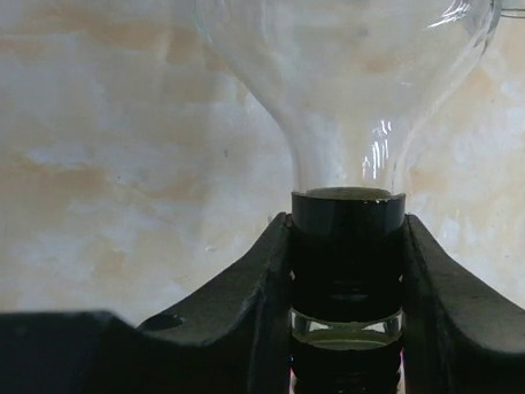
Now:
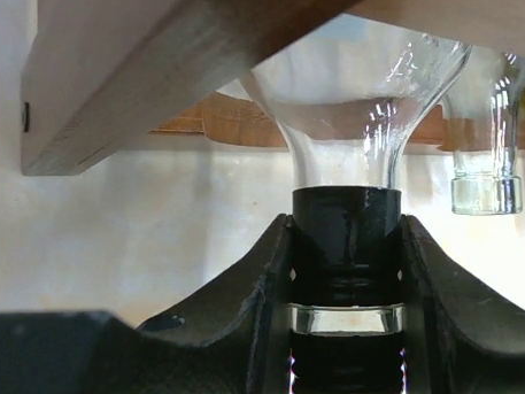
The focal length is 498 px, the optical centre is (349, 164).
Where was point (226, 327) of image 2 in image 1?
on the gripper
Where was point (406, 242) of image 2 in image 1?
on the gripper
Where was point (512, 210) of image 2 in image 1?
out of view
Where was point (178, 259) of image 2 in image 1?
out of view
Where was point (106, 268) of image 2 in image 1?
out of view
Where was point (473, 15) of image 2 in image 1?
out of view
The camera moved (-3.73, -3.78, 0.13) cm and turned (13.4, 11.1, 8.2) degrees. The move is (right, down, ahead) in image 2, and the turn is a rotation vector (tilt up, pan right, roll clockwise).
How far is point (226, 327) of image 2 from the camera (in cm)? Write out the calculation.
In image 1: it moves with the camera, so can't triangulate
Depth ≈ 7.1 cm
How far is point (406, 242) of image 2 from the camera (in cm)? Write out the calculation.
In image 1: it moves with the camera, so can't triangulate
Depth ≈ 12.3 cm
